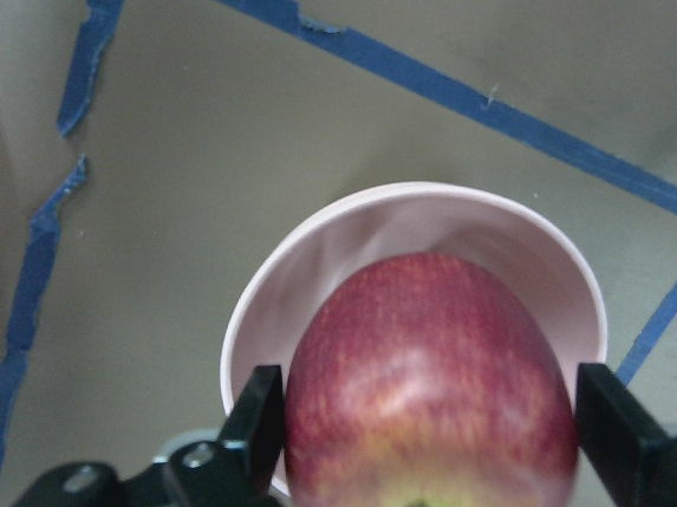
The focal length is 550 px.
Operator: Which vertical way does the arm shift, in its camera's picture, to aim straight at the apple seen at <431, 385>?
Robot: up
